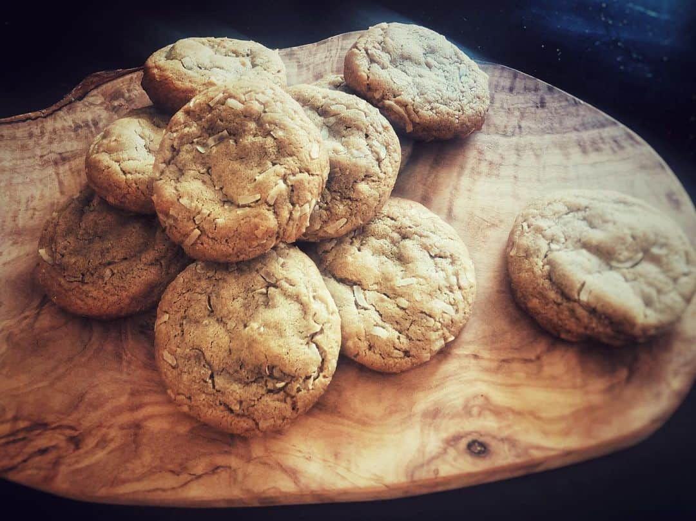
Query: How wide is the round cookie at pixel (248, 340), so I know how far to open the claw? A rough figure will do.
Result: 7 centimetres
